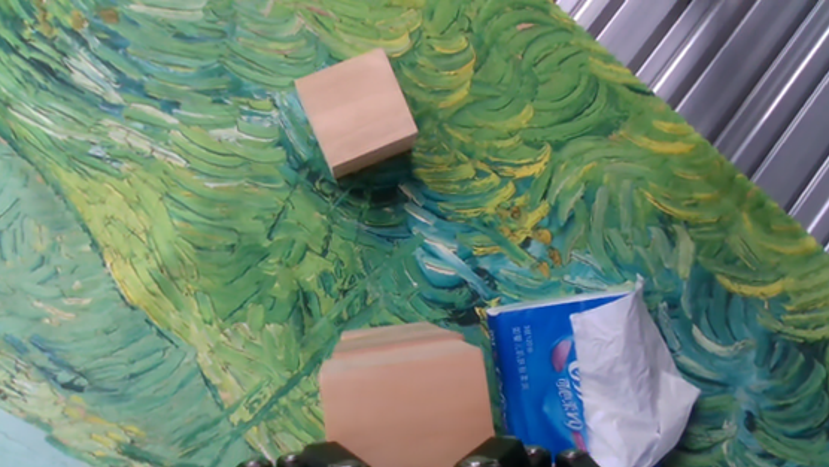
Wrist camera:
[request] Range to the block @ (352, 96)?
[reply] 42.4 cm
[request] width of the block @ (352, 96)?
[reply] 6.1 cm
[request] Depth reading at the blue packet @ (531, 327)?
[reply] 44.1 cm
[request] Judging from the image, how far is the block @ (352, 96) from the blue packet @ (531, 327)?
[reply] 18.8 cm
